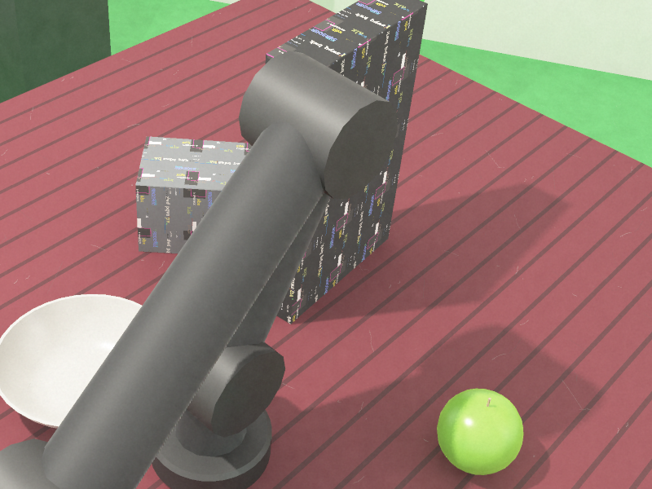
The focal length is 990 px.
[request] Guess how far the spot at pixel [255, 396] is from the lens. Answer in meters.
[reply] approximately 0.847m
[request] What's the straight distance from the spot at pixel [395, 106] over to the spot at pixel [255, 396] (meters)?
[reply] approximately 0.363m
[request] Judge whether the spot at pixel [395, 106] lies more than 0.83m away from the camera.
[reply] yes
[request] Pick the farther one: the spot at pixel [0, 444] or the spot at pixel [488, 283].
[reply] the spot at pixel [488, 283]
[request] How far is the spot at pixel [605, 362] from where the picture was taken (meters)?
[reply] approximately 1.073m
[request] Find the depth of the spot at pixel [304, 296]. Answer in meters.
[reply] approximately 1.070m
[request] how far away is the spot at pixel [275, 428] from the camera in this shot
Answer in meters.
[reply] approximately 0.966m
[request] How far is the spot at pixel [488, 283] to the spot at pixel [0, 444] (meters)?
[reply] approximately 0.563m
